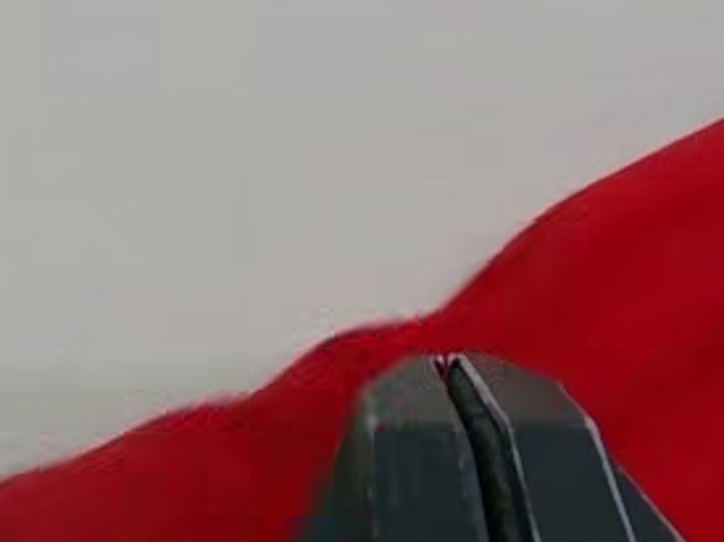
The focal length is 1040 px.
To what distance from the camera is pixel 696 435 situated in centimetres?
10.8

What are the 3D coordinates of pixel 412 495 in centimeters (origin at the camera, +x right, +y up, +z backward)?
(0.3, -1.4, -6.7)

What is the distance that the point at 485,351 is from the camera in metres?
0.117

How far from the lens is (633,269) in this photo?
121 mm

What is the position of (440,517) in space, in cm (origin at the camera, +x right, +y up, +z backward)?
(0.5, -1.6, -6.5)

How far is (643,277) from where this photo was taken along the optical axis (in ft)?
0.394

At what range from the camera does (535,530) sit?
6.4 cm

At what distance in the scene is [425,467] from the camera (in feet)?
0.226

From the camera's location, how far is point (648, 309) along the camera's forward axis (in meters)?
0.117

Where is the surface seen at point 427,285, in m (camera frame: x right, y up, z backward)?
(0.008, -0.002, -0.123)

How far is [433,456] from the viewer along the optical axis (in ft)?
0.229

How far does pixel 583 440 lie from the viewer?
7.1 cm
